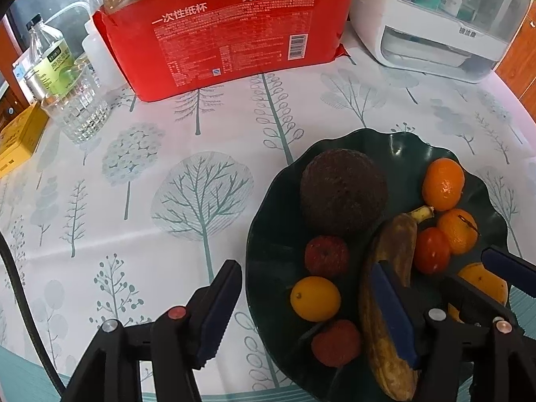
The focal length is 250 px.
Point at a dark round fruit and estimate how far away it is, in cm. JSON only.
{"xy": [344, 188], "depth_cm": 15.4}
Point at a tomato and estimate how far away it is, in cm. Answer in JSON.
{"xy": [433, 246], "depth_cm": 16.5}
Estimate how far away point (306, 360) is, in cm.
14.2
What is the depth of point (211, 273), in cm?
17.9
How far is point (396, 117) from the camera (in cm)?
26.3
